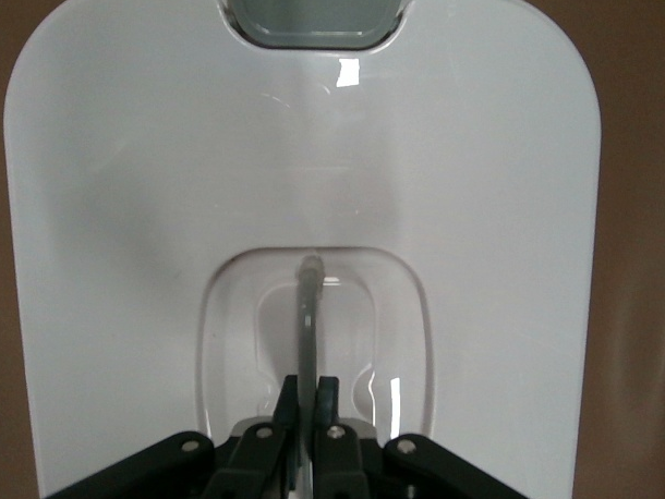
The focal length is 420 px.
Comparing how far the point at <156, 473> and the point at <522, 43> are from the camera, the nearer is the point at <156, 473>.
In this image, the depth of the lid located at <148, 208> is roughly 16.4cm.
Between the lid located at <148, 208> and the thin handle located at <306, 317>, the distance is 7.4cm.
